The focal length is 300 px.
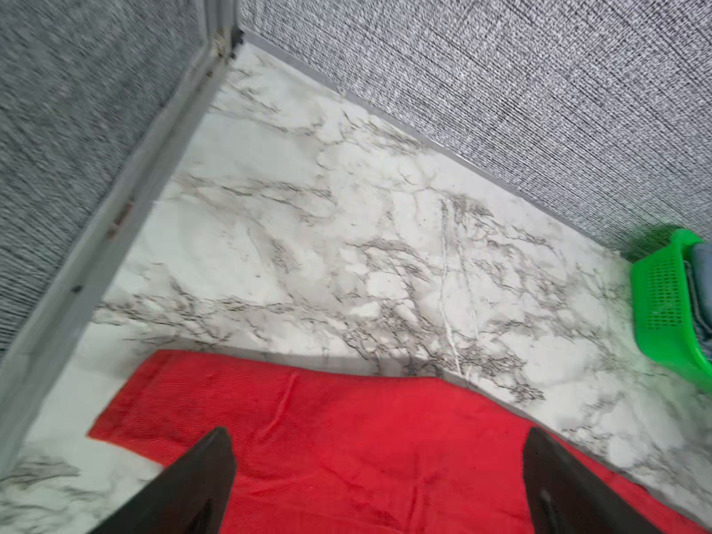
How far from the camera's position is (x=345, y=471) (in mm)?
282

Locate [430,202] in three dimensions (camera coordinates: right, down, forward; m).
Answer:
(0.115, -0.092, 0.451)

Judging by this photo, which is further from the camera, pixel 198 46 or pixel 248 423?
pixel 198 46

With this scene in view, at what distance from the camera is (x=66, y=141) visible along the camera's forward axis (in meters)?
0.281

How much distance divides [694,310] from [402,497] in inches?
23.95

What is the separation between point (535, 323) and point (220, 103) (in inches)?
20.85

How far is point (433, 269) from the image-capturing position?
41.6 centimetres

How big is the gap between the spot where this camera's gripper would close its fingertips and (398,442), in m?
0.256

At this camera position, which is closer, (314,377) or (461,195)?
(314,377)

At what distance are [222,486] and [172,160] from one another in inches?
13.00

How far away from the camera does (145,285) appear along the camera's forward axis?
286mm

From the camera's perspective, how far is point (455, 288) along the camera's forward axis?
0.420 m

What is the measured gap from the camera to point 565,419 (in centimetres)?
42.5

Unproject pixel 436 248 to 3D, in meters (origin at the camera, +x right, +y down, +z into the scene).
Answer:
(0.119, -0.025, 0.429)

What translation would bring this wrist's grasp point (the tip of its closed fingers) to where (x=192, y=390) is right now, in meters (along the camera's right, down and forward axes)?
(-0.139, 0.043, 0.157)

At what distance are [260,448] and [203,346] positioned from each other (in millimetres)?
102

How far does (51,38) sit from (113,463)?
1.008 feet

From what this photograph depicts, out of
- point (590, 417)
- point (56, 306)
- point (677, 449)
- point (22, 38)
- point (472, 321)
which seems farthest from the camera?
point (677, 449)

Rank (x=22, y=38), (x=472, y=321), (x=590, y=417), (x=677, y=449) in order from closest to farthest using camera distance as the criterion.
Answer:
(x=22, y=38) < (x=472, y=321) < (x=590, y=417) < (x=677, y=449)

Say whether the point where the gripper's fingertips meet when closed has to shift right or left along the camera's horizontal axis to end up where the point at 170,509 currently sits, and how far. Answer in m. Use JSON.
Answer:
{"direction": "left", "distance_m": 0.050}

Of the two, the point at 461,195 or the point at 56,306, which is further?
the point at 461,195

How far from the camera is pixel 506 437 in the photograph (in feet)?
1.197

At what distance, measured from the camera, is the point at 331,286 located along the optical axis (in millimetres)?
354

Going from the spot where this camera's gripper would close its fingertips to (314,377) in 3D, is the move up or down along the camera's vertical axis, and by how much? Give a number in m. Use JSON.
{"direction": "down", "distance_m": 0.051}

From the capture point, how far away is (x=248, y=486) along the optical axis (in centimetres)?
24.2

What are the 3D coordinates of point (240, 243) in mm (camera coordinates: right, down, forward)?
(-123, -23, 330)

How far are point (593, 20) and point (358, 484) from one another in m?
0.565
